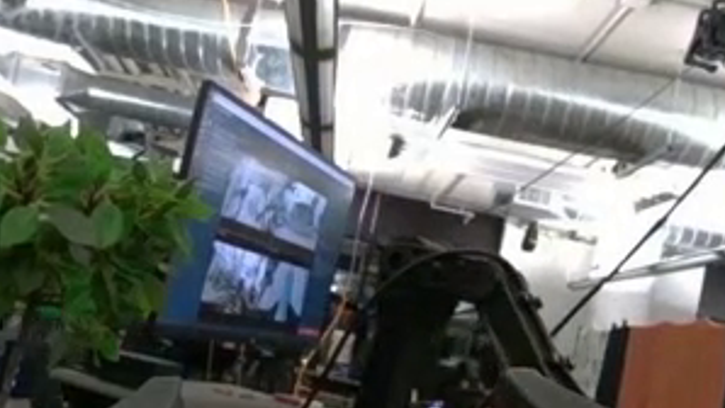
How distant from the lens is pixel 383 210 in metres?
5.508

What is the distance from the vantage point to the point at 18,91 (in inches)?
207.44

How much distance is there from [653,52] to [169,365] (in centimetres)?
367.9

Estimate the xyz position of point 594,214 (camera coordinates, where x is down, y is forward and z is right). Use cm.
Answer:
(8.8, 550.6, 152.4)

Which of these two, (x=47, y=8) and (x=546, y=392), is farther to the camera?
(x=47, y=8)

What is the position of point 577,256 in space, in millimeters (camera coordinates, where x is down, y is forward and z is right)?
(371, 5587, 1442)

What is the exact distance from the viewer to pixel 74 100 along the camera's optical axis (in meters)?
5.257

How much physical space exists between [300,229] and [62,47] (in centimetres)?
397.1

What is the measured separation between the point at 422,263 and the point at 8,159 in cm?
35.9

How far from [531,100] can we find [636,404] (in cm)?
200.8

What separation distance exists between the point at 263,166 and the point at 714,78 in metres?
3.644

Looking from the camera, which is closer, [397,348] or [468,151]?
[397,348]

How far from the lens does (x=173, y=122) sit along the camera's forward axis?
5.286 meters

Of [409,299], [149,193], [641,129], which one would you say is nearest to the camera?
[149,193]

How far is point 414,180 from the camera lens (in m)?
5.482

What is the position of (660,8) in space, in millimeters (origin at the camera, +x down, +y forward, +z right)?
(-923, 4031, 1398)

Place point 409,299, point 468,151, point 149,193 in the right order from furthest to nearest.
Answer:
point 468,151, point 409,299, point 149,193

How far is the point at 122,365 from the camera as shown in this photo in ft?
4.325

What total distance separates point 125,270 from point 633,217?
5269 millimetres

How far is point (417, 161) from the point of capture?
5.456 meters

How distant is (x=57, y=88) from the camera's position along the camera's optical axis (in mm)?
5285

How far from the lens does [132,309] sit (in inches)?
24.40

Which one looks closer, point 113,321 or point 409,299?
point 113,321
